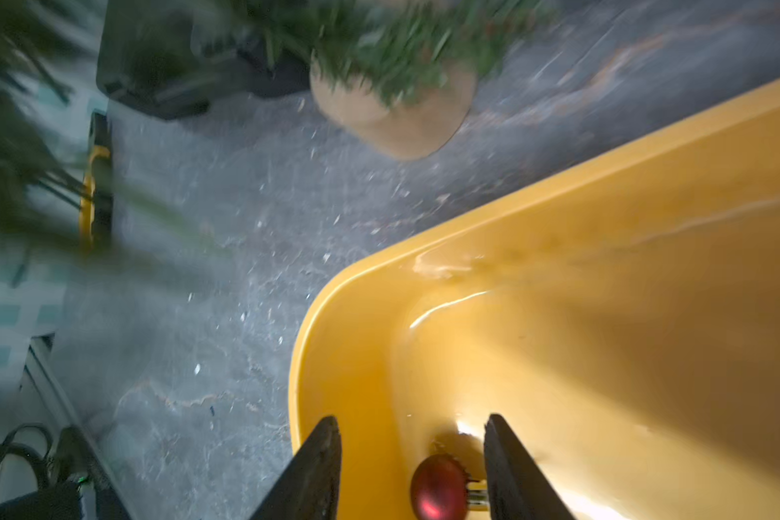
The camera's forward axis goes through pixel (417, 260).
Query: Provide the 3D position vector of the tiny dark red bauble in the camera's frame, axes x right, y down, z forward, in m.
Result: (0.011, 0.103, 0.156)
